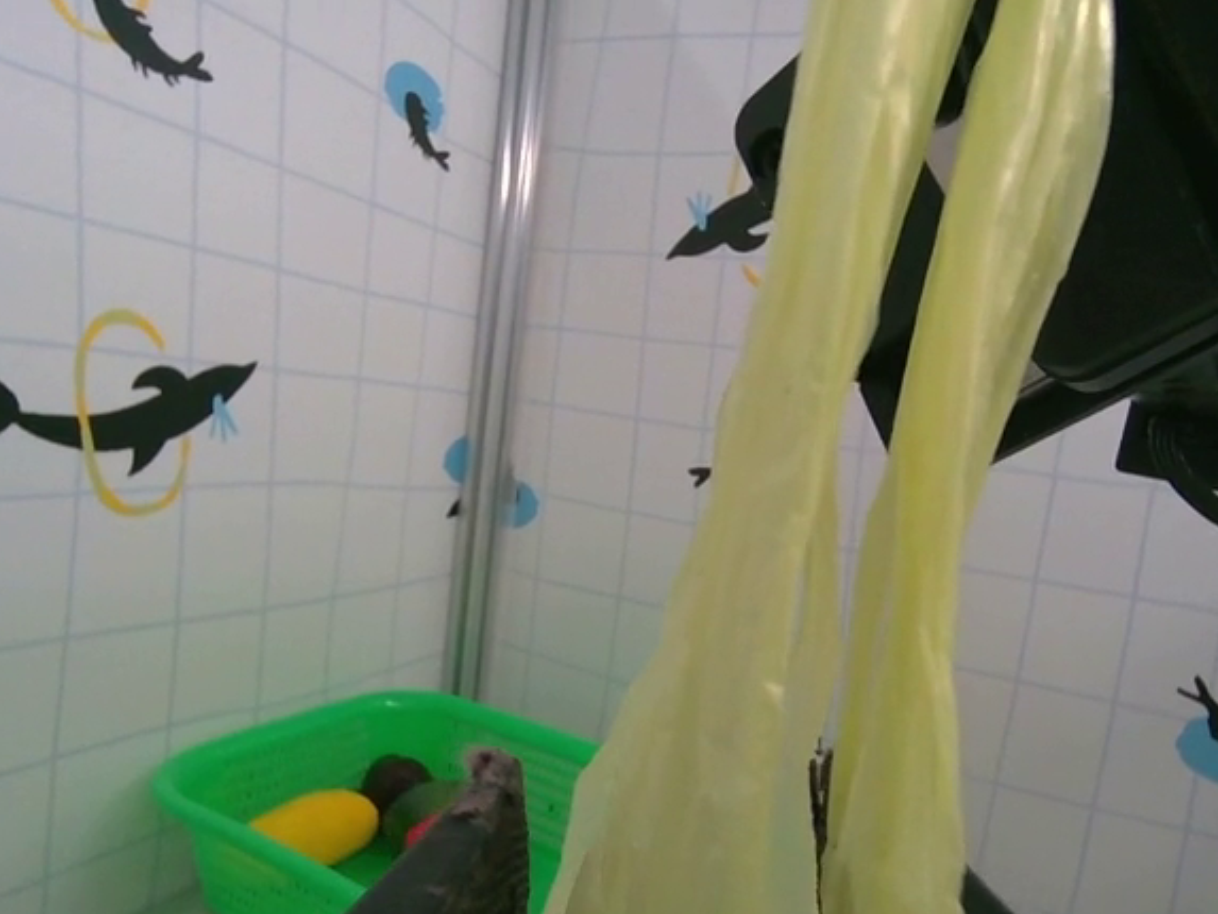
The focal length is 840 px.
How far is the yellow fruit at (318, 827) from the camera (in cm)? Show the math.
Real span ≈ 5.4 cm
Edge pixels: (302, 795), (335, 861)
Apparent span = √((335 − 302)² + (861 − 795)²) = 74 px
Distance from the camera = focal length × real span ÷ apparent span = 840 × 5.4 ÷ 74 = 61.3 cm
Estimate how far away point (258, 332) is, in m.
0.595
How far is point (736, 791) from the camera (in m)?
0.072
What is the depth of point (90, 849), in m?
0.540
